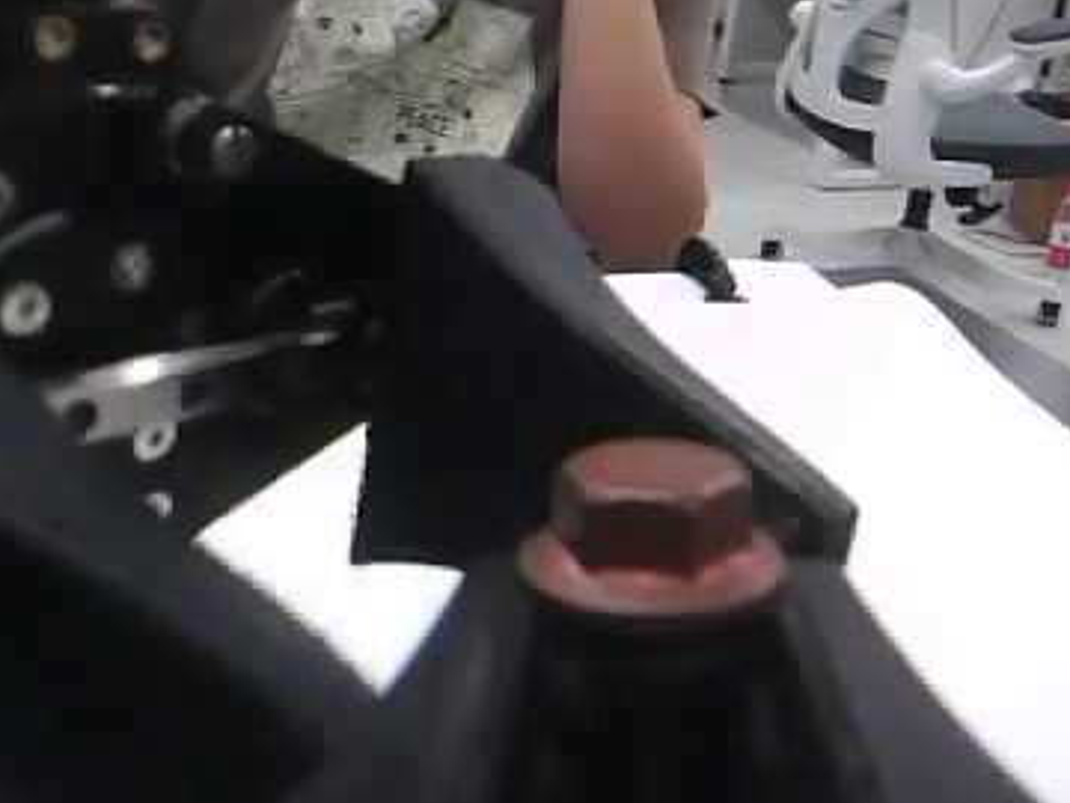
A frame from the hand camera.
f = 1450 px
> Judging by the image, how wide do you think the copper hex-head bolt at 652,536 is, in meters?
0.016 meters.
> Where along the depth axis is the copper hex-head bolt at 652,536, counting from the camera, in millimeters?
106 millimeters.
